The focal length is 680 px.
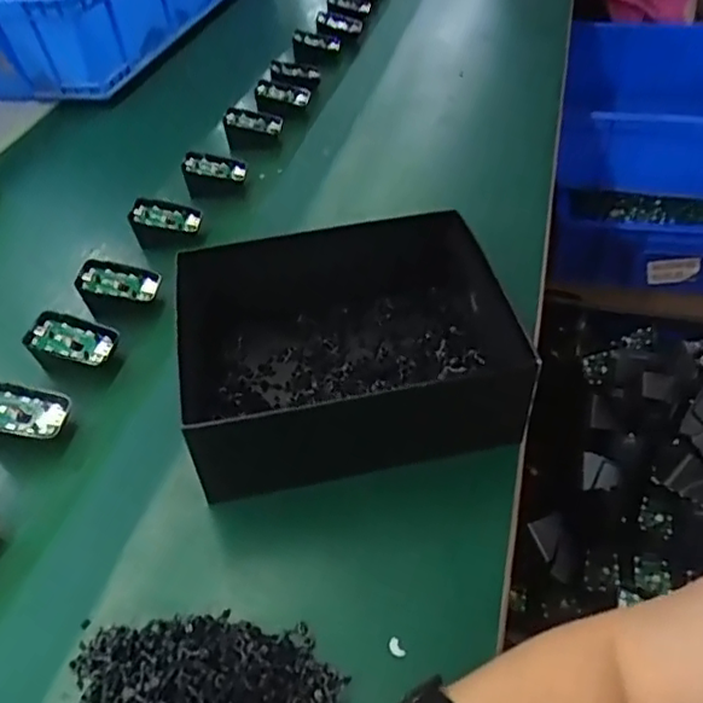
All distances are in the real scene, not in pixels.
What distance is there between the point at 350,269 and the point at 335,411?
18.8 centimetres

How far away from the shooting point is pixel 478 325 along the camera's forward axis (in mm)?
530

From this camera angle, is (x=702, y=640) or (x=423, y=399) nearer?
(x=702, y=640)

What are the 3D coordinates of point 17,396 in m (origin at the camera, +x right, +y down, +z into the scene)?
(-0.254, 0.034, 0.518)

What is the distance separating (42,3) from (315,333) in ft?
1.80

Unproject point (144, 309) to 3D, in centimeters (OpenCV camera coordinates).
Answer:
(-18.5, -3.7, 60.7)

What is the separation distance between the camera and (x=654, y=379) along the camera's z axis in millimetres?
682

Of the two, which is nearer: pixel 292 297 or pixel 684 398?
pixel 292 297

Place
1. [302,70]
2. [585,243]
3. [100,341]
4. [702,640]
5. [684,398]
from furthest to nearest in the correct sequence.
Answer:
[585,243] > [302,70] > [684,398] > [100,341] > [702,640]

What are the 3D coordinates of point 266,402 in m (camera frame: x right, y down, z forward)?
(-0.065, 0.039, 0.519)

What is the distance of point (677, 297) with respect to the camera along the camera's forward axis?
3.529 feet

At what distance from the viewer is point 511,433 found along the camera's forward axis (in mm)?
473

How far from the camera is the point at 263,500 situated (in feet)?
1.54

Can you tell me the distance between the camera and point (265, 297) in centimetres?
56.9

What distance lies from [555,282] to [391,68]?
0.42m

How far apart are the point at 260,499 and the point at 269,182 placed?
0.42 meters

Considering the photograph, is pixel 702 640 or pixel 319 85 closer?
pixel 702 640

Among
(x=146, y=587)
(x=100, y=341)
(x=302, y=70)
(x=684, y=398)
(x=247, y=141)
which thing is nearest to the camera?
(x=146, y=587)

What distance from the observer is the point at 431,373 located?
20.32 inches

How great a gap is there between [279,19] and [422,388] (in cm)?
75.8

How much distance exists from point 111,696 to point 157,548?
9.8 cm

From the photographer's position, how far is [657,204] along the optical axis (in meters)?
1.01

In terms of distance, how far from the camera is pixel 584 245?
1045mm
